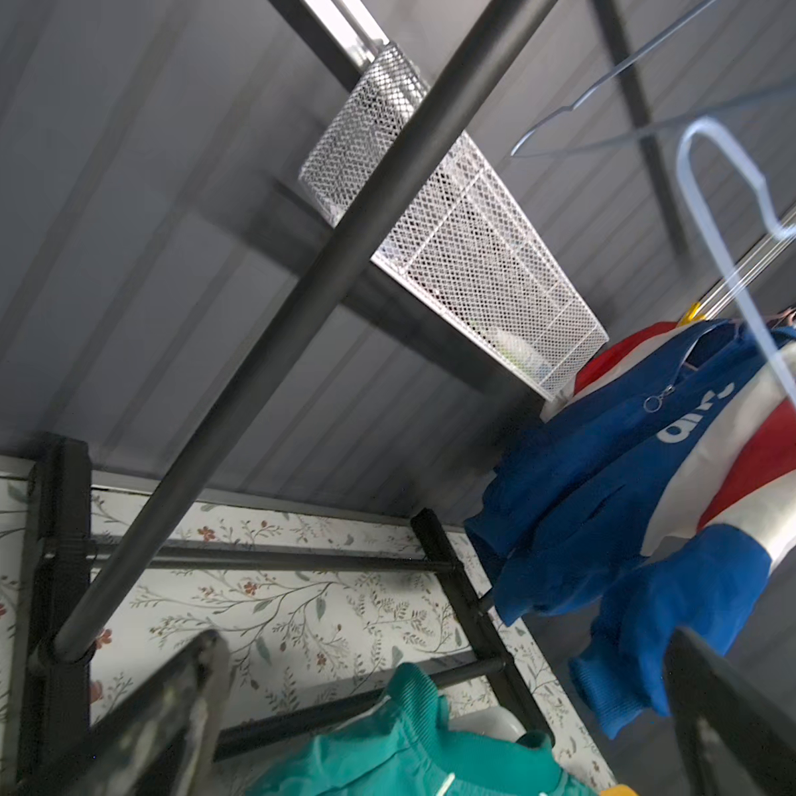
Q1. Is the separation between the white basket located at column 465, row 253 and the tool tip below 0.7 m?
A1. yes

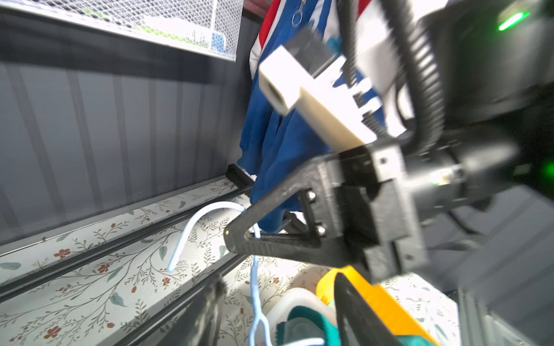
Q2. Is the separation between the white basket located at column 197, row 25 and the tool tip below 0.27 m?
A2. no

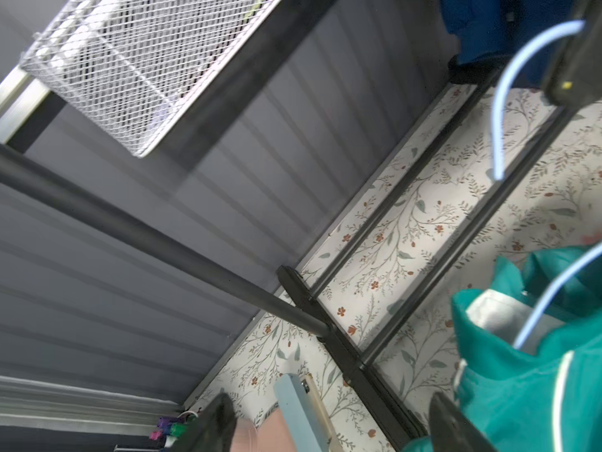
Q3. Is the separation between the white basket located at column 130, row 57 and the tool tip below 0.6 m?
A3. yes

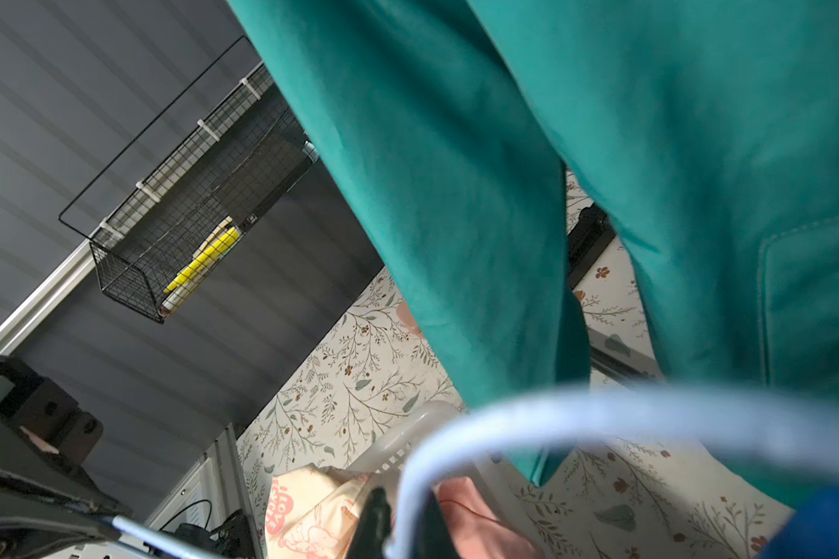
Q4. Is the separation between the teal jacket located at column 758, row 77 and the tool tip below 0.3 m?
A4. yes

